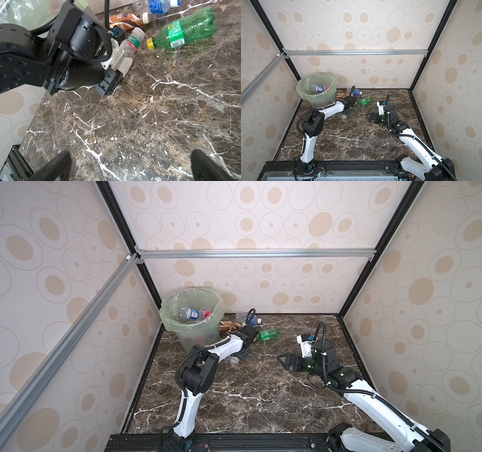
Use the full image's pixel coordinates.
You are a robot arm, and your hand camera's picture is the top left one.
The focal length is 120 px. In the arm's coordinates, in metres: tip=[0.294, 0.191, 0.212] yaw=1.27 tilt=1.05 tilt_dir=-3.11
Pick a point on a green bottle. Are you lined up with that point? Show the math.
Green bottle: at (187, 27)
Going straight down, the gripper lands at: (180, 156)
Gap right in the image ≈ 0.075 m
Gap up in the image ≈ 0.242 m
Image right, in the arm's axes = (cos(yaw), sin(yaw)) = (cos(1.27), sin(1.27)) = (0.296, 0.955)
Image up, in the arm's axes = (-sin(yaw), cos(yaw)) = (-0.955, 0.296)
Move = gap right · image right + gap up · image up = 0.075 · (0.296, 0.955) + 0.242 · (-0.955, 0.296) = (-0.209, 0.143) m
Goal = tip + move = (0.294, 0.191) + (-0.209, 0.143) = (0.085, 0.334) m
Length of the move = √((-0.209)² + 0.143²) = 0.253 m
Lined up (within 0.02 m)? 0.253 ≥ 0.02, so no
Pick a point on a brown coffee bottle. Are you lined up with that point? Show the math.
Brown coffee bottle: at (126, 18)
Going straight down, the gripper lands at: (180, 156)
Gap right in the image ≈ -0.093 m
Gap up in the image ≈ 0.400 m
Image right, in the arm's axes = (cos(yaw), sin(yaw)) = (cos(1.27), sin(1.27)) = (0.296, 0.955)
Image up, in the arm's axes = (-sin(yaw), cos(yaw)) = (-0.955, 0.296)
Move = gap right · image right + gap up · image up = -0.093 · (0.296, 0.955) + 0.400 · (-0.955, 0.296) = (-0.410, 0.030) m
Goal = tip + move = (0.294, 0.191) + (-0.410, 0.030) = (-0.116, 0.221) m
Length of the move = √((-0.410)² + 0.030²) = 0.411 m
Lined up (within 0.02 m)? 0.411 ≥ 0.02, so no
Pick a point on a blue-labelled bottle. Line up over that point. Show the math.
Blue-labelled bottle: at (159, 0)
Going straight down, the gripper lands at: (180, 156)
Gap right in the image ≈ 0.025 m, ignoring height (the point only appears left of the landing spot because of the viewpoint)
Gap up in the image ≈ 0.379 m
Image right, in the arm's axes = (cos(yaw), sin(yaw)) = (cos(1.27), sin(1.27)) = (0.296, 0.955)
Image up, in the arm's axes = (-sin(yaw), cos(yaw)) = (-0.955, 0.296)
Move = gap right · image right + gap up · image up = 0.025 · (0.296, 0.955) + 0.379 · (-0.955, 0.296) = (-0.355, 0.136) m
Goal = tip + move = (0.294, 0.191) + (-0.355, 0.136) = (-0.061, 0.327) m
Length of the move = √((-0.355)² + 0.136²) = 0.380 m
Lined up before the move (within 0.02 m)? 0.380 ≥ 0.02, so no
